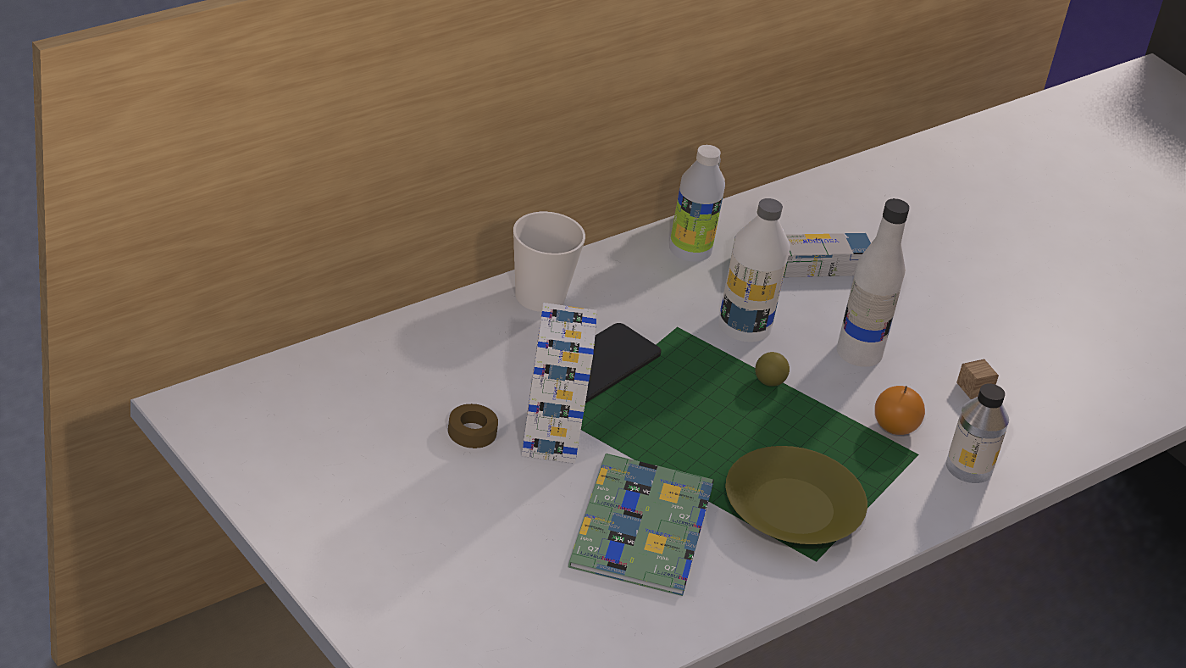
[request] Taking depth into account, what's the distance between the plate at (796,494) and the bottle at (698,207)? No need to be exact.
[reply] The distance of the plate at (796,494) from the bottle at (698,207) is about 0.5 meters.
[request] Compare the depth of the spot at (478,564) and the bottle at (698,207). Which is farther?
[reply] Between the spot at (478,564) and the bottle at (698,207), the object deeper in the scene is the bottle at (698,207).
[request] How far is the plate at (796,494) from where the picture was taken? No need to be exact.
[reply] From the lens, the plate at (796,494) is about 2.7 meters away.
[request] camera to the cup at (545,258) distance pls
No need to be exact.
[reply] From the viewpoint of this photo, the cup at (545,258) is 2.8 meters away.
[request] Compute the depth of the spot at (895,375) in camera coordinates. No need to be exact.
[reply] The z-distance from the camera to the spot at (895,375) is 2.9 meters.
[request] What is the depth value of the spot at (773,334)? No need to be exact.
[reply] The estimated depth of the spot at (773,334) from the camera is 2.9 meters.
